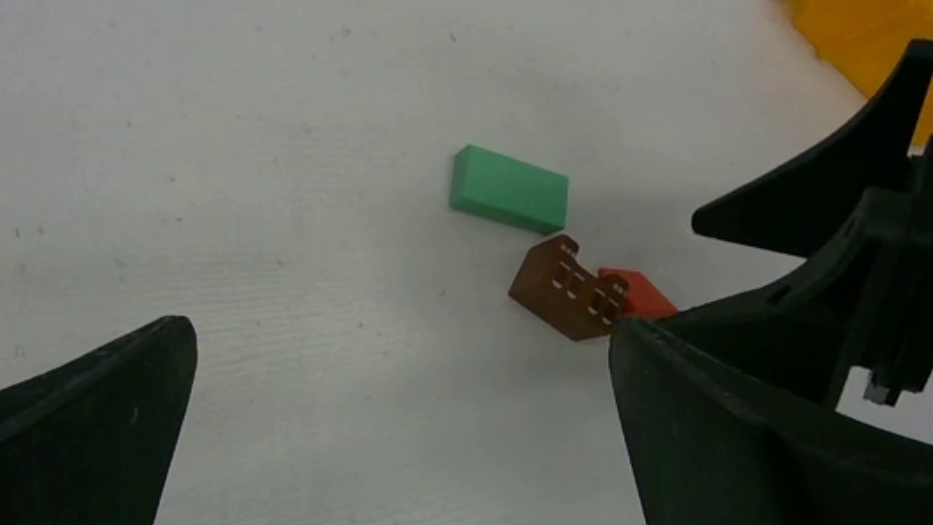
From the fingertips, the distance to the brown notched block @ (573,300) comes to 19.2 cm.
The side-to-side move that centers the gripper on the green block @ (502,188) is 4.4 cm to the right.
